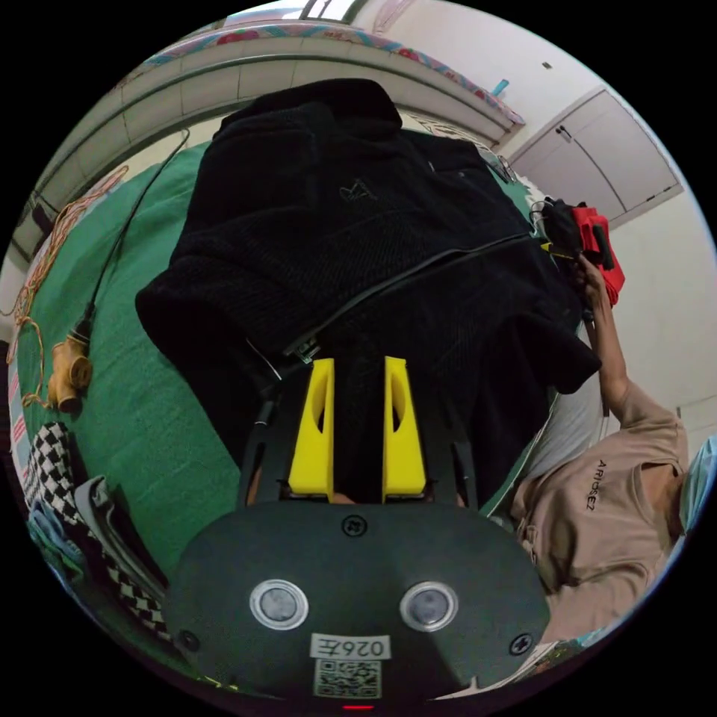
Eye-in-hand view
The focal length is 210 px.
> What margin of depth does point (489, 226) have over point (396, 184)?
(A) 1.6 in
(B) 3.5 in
(B)
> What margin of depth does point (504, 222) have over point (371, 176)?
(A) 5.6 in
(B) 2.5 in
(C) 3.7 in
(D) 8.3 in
(A)
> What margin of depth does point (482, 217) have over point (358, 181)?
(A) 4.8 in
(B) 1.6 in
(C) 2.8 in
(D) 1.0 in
(A)
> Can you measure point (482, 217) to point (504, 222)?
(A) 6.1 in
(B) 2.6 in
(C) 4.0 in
(C)
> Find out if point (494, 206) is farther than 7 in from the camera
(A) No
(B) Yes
(B)
